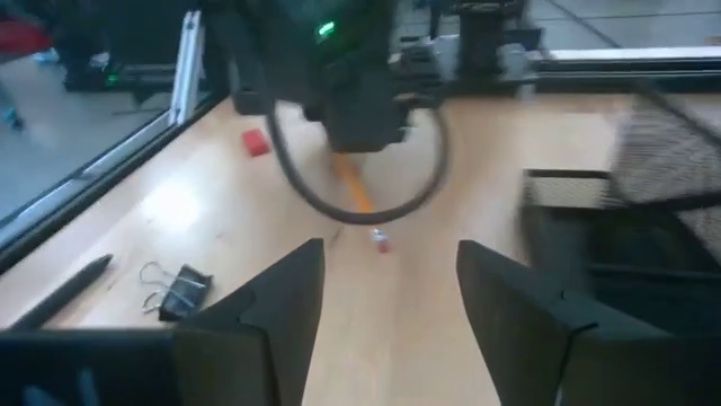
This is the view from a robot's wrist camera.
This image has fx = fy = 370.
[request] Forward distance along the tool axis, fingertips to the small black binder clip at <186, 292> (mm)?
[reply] 102 millimetres
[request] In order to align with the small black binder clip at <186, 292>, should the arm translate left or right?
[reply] Left
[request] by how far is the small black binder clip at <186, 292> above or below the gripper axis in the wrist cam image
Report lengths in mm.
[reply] Down 79 millimetres
